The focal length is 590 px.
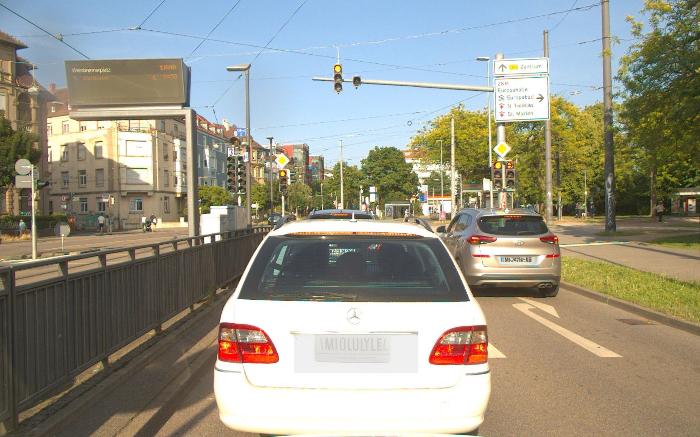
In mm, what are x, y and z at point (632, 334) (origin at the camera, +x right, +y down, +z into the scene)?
(3610, 1489, 7674)

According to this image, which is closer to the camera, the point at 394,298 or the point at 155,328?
the point at 394,298

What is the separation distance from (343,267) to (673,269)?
1218cm

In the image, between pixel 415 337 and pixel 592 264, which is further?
pixel 592 264

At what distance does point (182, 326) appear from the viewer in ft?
22.8

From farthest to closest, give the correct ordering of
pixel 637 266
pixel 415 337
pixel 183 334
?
1. pixel 637 266
2. pixel 183 334
3. pixel 415 337

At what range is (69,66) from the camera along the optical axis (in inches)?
326

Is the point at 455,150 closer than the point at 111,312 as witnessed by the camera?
No

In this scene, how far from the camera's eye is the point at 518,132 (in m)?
51.1

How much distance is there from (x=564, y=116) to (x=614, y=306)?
1693 inches

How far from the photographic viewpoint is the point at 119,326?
207 inches

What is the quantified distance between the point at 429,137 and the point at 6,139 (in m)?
44.0

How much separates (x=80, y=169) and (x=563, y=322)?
255 feet

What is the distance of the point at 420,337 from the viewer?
327cm

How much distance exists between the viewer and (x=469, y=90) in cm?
1920

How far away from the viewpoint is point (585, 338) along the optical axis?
292 inches

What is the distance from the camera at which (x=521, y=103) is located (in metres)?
19.0

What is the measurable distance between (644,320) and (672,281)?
2.87m

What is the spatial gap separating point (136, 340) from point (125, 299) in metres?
0.48

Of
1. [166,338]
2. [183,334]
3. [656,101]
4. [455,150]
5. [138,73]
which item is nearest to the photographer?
[166,338]

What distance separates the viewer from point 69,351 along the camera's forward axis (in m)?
4.20

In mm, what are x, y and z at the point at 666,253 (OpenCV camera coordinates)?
(8993, 1054, 17021)

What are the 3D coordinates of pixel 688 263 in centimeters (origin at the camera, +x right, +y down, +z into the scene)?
(796, 110, 1408)
